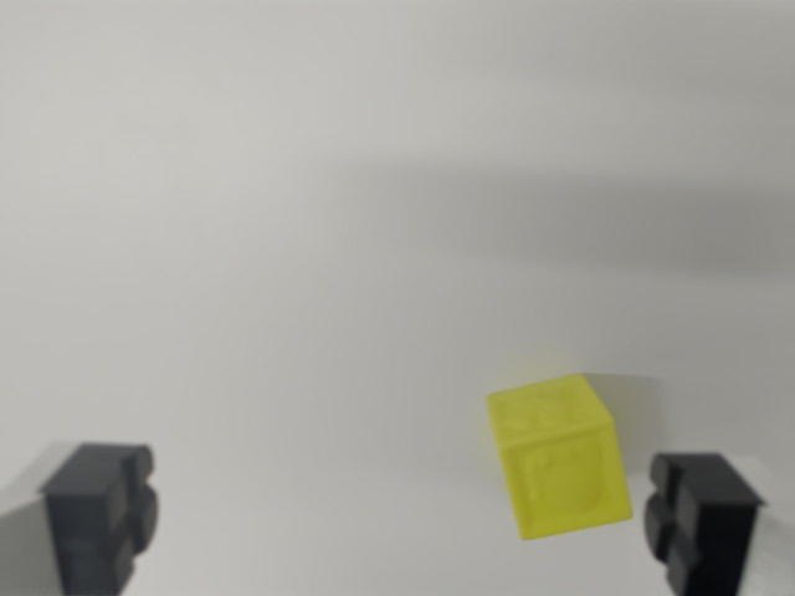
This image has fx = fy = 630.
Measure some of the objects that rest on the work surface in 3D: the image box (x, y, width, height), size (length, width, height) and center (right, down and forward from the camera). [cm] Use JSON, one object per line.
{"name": "yellow cube", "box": [487, 375, 145, 164], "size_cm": [5.8, 5.4, 5.2], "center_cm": [7.9, 7.7, 32.0]}

